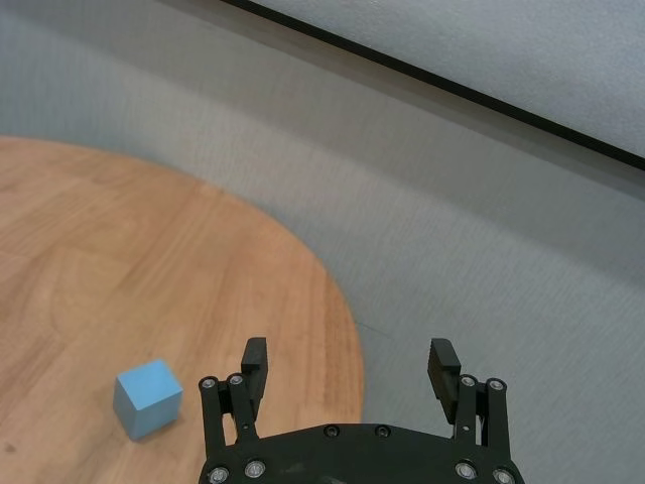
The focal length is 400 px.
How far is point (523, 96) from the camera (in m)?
0.43
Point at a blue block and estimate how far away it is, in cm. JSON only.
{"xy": [147, 398], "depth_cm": 23.9}
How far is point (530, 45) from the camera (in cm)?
41.2
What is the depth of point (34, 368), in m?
0.26
